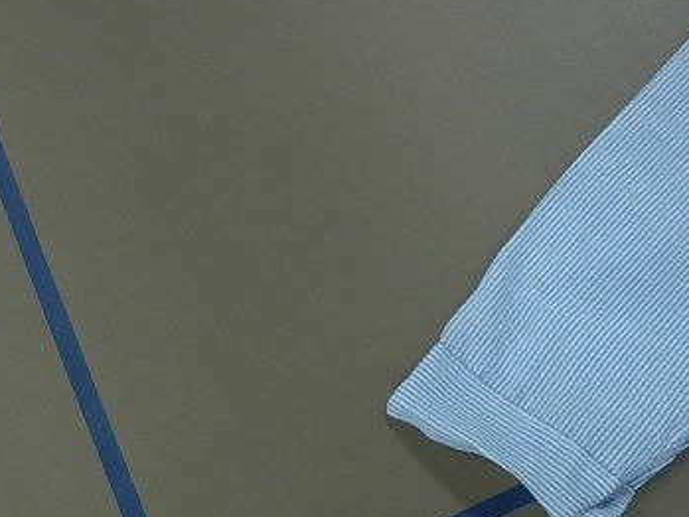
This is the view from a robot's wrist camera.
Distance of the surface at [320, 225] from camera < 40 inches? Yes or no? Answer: Yes
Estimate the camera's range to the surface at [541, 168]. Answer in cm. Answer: Approx. 46.6 centimetres
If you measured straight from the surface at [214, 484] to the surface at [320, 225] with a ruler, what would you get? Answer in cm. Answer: Approx. 13.6 centimetres
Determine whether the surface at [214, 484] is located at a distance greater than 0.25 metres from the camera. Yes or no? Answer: Yes
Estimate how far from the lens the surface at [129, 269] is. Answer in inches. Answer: Approx. 17.9 inches
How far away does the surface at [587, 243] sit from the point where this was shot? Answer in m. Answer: Approx. 0.447 metres
